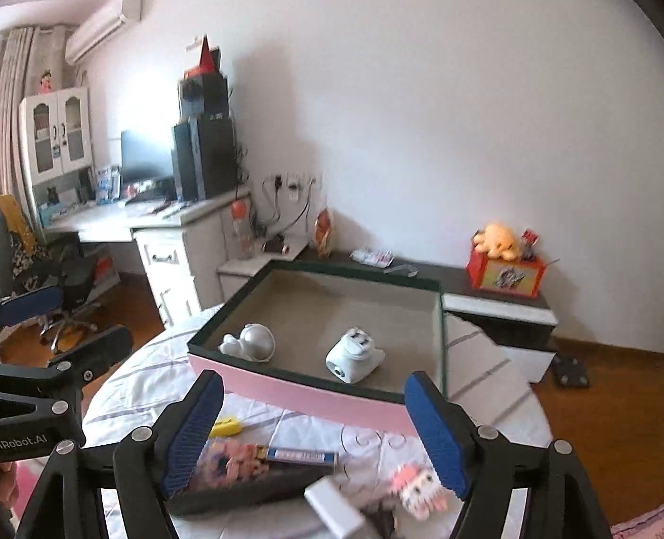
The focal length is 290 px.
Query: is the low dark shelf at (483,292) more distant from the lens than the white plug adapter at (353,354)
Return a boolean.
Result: true
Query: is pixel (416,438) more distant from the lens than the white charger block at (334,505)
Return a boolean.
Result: true
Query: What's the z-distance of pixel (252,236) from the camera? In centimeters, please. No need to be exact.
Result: 141 centimeters
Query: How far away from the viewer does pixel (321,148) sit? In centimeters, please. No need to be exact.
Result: 125 centimeters
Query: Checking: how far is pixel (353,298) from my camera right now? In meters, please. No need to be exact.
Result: 0.46 meters
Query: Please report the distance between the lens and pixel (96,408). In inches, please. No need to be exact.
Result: 9 inches
